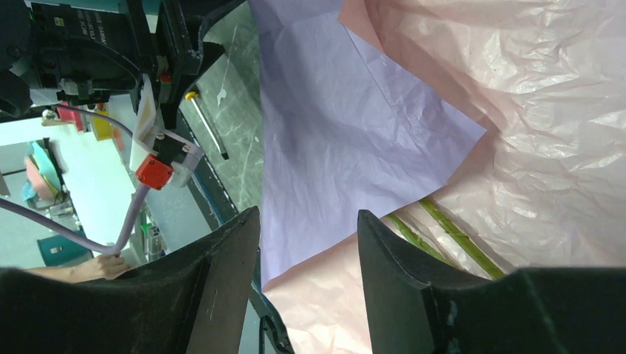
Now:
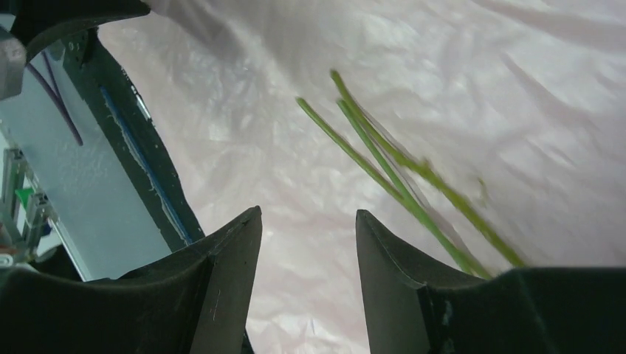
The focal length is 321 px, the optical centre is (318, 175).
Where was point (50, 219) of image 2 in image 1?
[162, 247]
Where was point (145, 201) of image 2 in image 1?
[211, 226]
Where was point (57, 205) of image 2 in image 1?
[164, 235]
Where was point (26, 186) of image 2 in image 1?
[148, 223]
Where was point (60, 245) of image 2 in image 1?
hidden
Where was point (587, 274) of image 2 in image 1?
on the gripper
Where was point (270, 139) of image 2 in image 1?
[279, 160]
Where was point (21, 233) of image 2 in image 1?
[147, 260]
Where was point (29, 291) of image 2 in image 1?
on the gripper
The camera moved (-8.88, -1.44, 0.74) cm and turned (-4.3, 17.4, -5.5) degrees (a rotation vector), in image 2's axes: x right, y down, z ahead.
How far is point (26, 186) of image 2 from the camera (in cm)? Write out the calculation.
Same point in image 1: (148, 223)
Lens distortion: small
Without the rotation = (148, 223) rotated by (4.3, -17.4, 5.5) degrees = (-8, 182)
Shift in x = -8 - 26 = -34 px
Pixels from centre = -8 - 318 = -326 px
Depth = (focal length * move right - pixels from centre * move ahead) / shift = (321 * (-8.88) - (-326) * 0.74) / (-34) = (-2850.48 - (-241.24)) / (-34) = -2609.24 / (-34) = 76.7 cm
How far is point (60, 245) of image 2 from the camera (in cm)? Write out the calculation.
Same point in image 1: hidden, so can't triangulate
Depth ~ 93.1 cm
